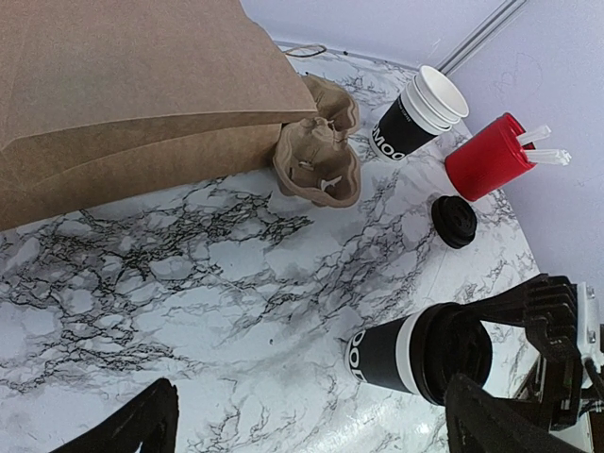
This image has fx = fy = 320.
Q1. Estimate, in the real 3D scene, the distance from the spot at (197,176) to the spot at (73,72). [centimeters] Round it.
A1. 16 centimeters

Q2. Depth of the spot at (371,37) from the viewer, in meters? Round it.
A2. 0.57 meters

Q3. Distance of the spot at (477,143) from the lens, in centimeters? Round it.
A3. 50 centimeters

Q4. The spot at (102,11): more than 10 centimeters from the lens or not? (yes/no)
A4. yes

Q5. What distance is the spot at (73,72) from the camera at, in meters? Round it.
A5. 0.17 meters

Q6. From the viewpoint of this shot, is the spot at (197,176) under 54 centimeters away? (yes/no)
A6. yes

